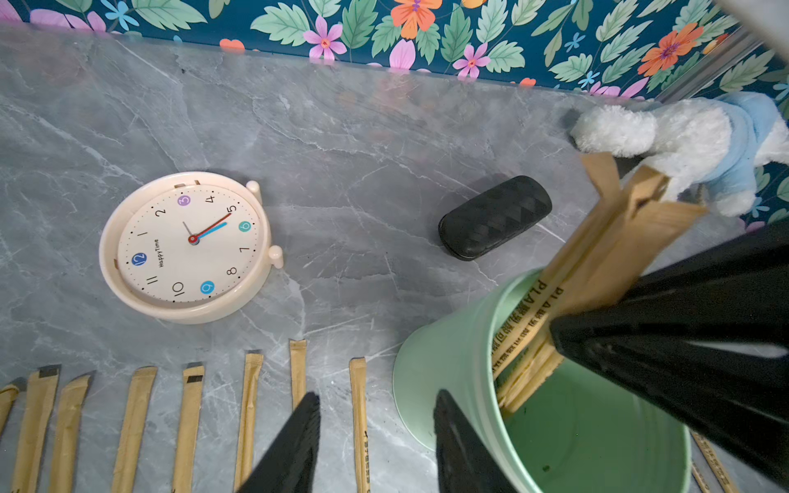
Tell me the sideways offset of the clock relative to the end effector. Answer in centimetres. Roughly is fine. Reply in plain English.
Seen from the wrist camera, the clock is offset from the fingertips by 16 cm to the left.
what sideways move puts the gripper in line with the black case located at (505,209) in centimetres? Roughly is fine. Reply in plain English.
The lateral move that lines the hand up with the black case located at (505,209) is 14 cm to the right.
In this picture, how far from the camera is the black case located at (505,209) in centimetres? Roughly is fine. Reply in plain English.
The image puts the black case located at (505,209) at a depth of 31 cm.
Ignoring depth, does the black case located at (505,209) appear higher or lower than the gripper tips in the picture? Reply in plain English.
The black case located at (505,209) is higher in the picture.
